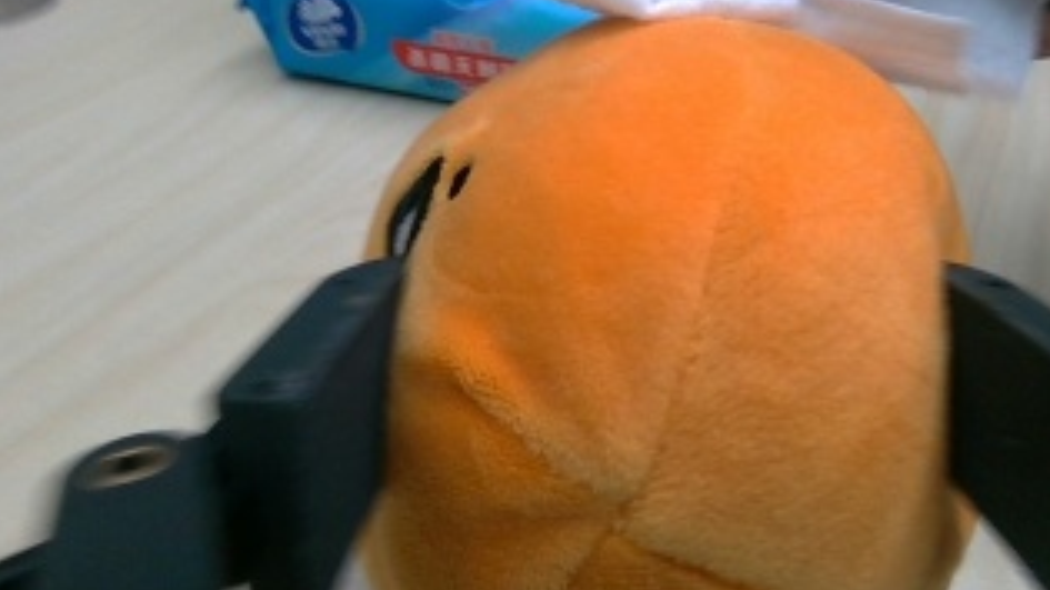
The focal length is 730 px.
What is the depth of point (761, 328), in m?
0.07
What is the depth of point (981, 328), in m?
0.08
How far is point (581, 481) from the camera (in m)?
0.07
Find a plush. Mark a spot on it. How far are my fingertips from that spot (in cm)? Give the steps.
Where the fingertips would meet: at (655, 301), depth ≈ 11.4 cm
Plush: at (668, 218), depth ≈ 7.4 cm
Forward = object depth − fingertip depth = 7.4 − 11.4 = -4.0 cm
Right of the fingertips ≈ -0.2 cm
Down from the fingertips ≈ -1.1 cm
Straight-line distance = √(forward² + right² + down²) = √((-4.0)² + (-0.2)² + (-1.1)²) = 4.2 cm
